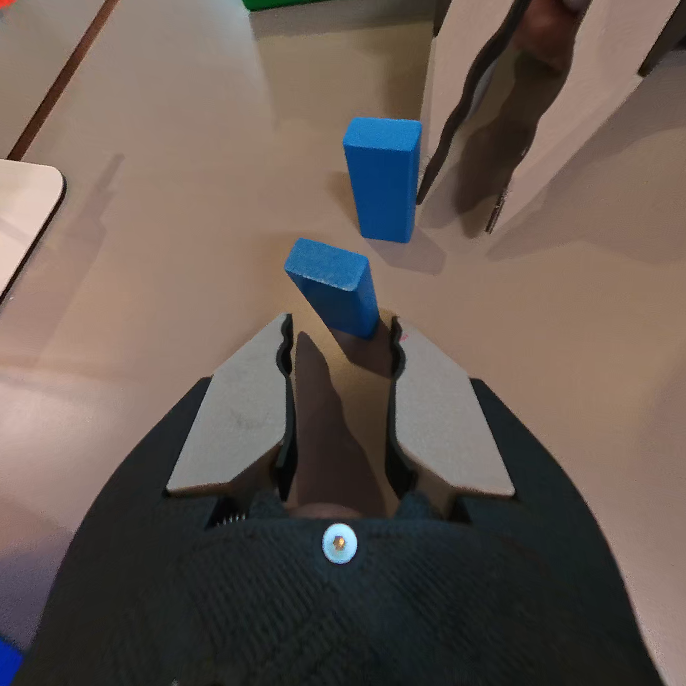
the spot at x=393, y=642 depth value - 4.0 centimetres.
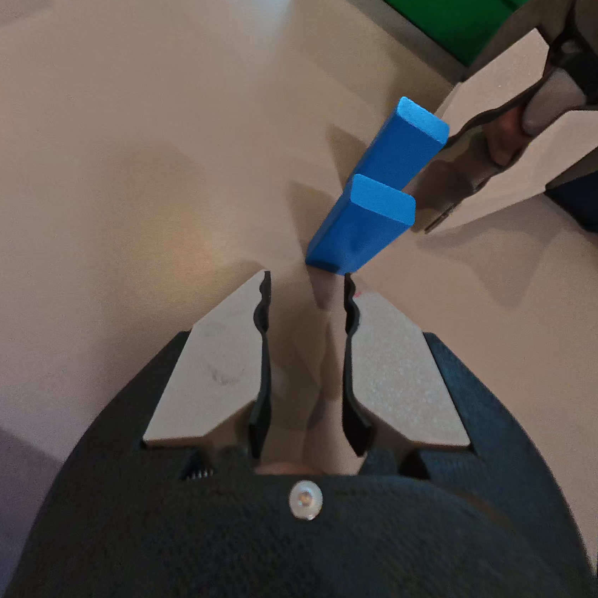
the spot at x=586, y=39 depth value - 13.9 centimetres.
